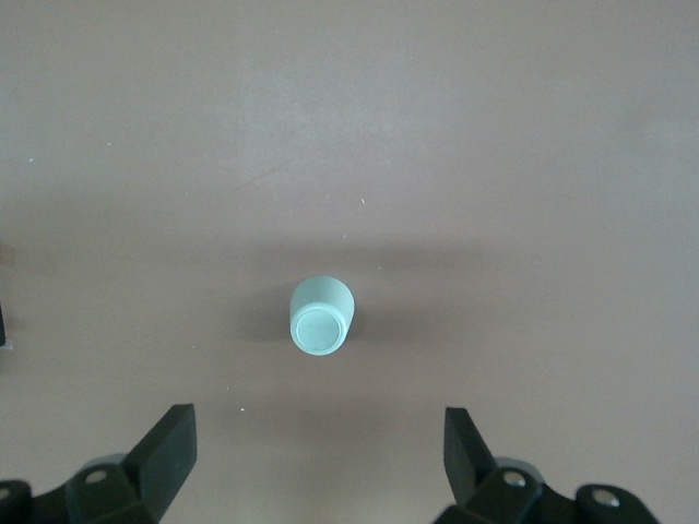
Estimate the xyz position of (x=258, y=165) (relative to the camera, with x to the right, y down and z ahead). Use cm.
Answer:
(-10.5, -11.0, 47.1)

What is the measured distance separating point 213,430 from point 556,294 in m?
0.459

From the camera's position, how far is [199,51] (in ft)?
1.466

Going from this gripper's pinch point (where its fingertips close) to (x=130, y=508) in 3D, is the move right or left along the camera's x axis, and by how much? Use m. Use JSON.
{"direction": "left", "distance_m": 0.037}

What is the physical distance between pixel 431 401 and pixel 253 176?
0.349 metres

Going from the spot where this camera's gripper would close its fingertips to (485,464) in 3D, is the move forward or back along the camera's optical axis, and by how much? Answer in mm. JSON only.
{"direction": "back", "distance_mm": 49}

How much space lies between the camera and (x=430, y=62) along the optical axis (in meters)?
0.454

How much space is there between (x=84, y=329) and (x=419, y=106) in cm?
47.1

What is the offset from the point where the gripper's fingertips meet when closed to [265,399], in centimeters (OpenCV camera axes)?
(-9.7, 11.0, 36.4)

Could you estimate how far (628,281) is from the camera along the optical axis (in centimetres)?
50.7

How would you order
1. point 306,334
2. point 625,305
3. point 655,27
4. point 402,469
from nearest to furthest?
point 306,334
point 655,27
point 625,305
point 402,469

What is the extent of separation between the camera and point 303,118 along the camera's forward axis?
46.3cm

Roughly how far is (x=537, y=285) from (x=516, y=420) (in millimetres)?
180

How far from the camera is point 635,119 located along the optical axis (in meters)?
0.470

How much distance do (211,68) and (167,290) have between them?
25.5 cm

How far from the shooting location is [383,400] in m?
0.531

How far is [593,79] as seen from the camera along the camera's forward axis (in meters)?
0.461

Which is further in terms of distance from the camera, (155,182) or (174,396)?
(174,396)

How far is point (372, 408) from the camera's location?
533mm

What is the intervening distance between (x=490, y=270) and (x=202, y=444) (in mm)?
423

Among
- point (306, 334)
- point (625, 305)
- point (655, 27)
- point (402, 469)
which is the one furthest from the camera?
point (402, 469)

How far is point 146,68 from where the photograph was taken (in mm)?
449

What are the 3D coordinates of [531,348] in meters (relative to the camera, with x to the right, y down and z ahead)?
(0.222, 0.106, 0.522)

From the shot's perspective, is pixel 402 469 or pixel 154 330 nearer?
pixel 154 330

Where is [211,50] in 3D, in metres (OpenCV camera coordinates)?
(-0.150, -0.227, 0.447)

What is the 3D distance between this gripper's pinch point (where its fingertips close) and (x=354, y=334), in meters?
0.351

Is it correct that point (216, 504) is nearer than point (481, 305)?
No
